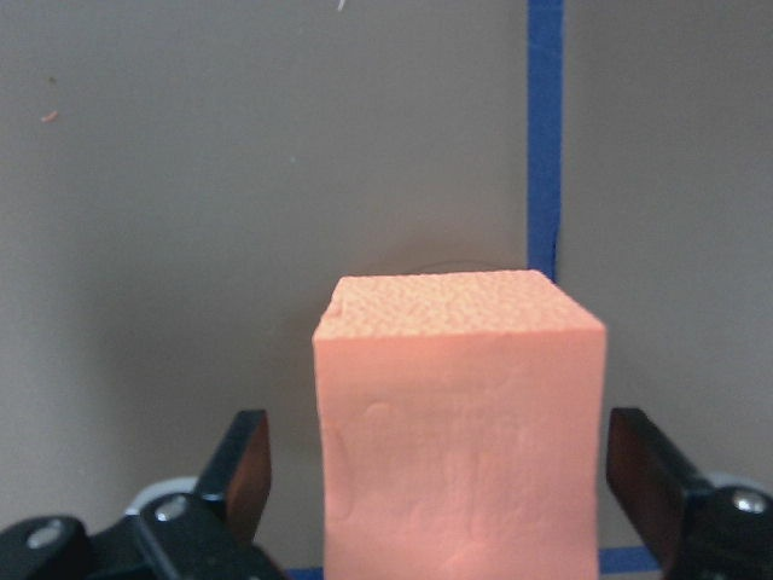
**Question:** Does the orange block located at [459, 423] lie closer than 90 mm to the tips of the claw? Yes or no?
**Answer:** Yes.

